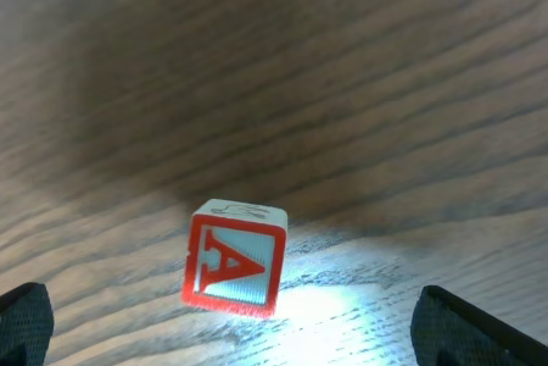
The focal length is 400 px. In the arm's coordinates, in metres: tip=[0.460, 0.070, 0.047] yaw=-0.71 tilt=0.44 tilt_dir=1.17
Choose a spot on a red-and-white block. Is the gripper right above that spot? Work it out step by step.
Red-and-white block: at (238, 229)
Spot straight below the gripper: (236, 273)
Offset right in the image ≈ 0.000 m
Offset up in the image ≈ 0.013 m
Image right, in the arm's axes = (cos(yaw), sin(yaw)) = (cos(-0.71), sin(-0.71)) = (0.758, -0.652)
Image up, in the arm's axes = (-sin(yaw), cos(yaw)) = (0.652, 0.758)
Move = offset right × image right + offset up × image up = 0.000 × (0.758, -0.652) + 0.013 × (0.652, 0.758) = (0.008, 0.010) m
Target = tip + move = (0.460, 0.070) + (0.008, 0.010) = (0.468, 0.080) m
Length of the move = √(0.008² + 0.010²) = 0.013 m
Lined up (within 0.02 m)? 0.013 < 0.02, so yes
